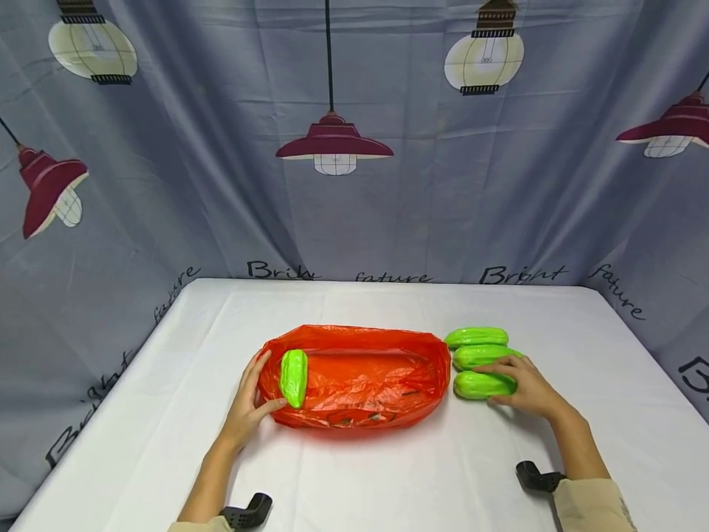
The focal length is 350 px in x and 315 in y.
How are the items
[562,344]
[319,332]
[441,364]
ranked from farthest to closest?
[562,344]
[319,332]
[441,364]

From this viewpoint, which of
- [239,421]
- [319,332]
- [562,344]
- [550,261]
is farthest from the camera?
[550,261]

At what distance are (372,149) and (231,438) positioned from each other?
0.540 metres

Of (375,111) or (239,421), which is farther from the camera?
(375,111)

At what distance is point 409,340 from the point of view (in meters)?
0.607

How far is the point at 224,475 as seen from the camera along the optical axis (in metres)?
0.462

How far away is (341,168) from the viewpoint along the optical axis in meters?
0.633

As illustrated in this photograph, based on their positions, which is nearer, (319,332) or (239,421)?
(239,421)

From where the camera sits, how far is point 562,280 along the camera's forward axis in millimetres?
837

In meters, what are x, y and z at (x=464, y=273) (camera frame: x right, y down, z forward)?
(0.268, 0.021, 0.835)

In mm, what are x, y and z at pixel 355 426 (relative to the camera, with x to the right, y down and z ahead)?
(1, 256, 499)

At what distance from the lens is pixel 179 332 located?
72.0 centimetres

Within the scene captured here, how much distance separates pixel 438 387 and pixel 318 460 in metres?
0.215

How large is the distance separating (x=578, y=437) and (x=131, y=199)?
0.825 meters

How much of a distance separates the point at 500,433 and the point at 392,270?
0.429 m

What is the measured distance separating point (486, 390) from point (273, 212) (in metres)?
0.540

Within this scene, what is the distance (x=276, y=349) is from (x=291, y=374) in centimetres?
5.3

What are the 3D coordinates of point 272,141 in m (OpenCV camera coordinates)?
(-0.140, -0.236, 0.597)

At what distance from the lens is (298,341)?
0.628m

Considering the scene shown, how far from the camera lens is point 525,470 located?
0.467 metres

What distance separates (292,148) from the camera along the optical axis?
0.603 m

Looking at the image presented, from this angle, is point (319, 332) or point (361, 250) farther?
point (361, 250)

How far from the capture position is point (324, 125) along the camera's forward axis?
0.585 meters
